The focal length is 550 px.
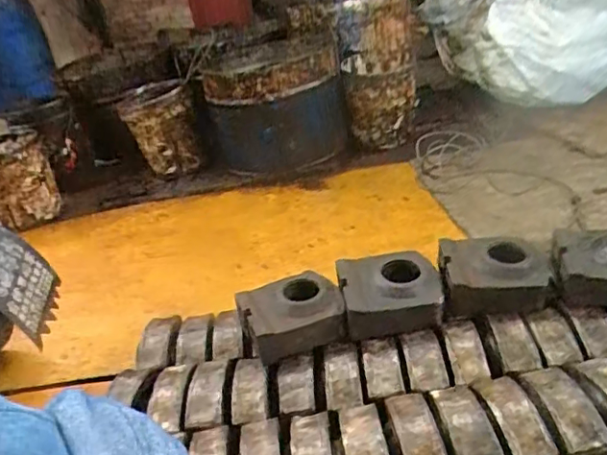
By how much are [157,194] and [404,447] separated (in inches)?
77.66

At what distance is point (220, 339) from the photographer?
3.682 ft

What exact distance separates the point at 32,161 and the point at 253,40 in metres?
1.074

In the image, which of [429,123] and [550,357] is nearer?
[550,357]

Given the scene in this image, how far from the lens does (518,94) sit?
98.97 inches

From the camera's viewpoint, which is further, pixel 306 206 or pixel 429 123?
pixel 429 123

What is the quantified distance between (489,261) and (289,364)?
1.401 ft

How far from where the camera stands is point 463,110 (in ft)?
8.510

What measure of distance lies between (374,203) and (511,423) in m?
1.163

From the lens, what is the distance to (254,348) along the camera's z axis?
1034mm

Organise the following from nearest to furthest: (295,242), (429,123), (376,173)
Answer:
1. (295,242)
2. (376,173)
3. (429,123)

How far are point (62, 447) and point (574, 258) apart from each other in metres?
1.003

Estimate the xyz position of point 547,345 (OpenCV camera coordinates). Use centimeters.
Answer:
(42.5, 20.4, 95.3)

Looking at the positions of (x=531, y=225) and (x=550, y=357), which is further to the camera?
(x=531, y=225)

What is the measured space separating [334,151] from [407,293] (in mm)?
1276

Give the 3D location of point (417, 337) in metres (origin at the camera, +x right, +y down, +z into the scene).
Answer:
(0.209, 0.202, 1.005)

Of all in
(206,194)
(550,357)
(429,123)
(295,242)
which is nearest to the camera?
(550,357)

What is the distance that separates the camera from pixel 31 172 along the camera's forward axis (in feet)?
7.517

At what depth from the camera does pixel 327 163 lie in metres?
2.266

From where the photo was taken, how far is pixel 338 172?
7.523 ft

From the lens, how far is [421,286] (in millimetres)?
1024

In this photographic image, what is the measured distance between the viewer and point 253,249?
172.7 centimetres

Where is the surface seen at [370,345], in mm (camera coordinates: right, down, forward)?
(123, 216, 1008)
